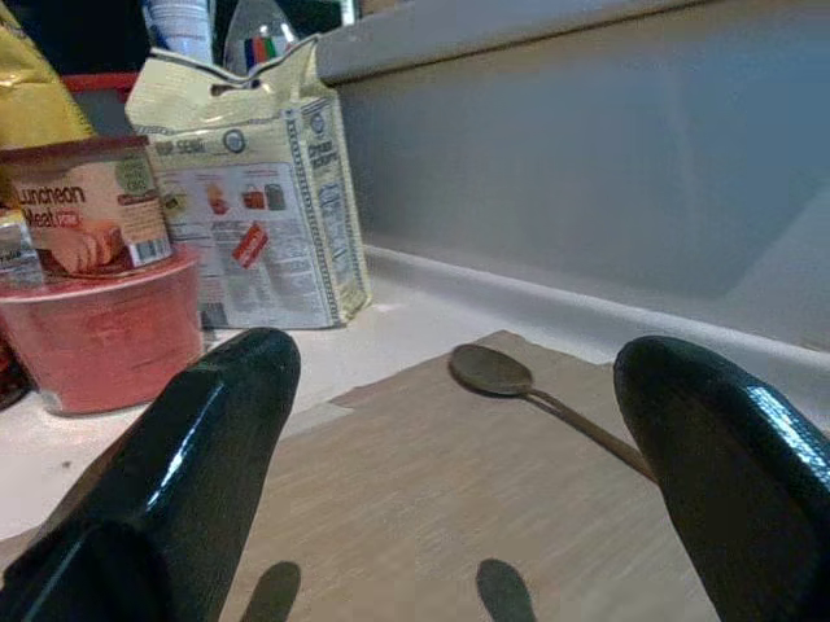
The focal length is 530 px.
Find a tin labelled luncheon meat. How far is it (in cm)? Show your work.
Pixel: (84, 193)
Edges: (70, 141), (101, 276)
Apparent span = sqrt((101 - 70)**2 + (276 - 141)**2) = 139 px
True span ~ 7.8 cm
Distance = focal length * true span / apparent span = 530 * 7.8 / 139 = 29.7 cm
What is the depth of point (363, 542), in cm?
21.1
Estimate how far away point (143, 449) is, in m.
0.06
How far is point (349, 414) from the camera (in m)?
0.30
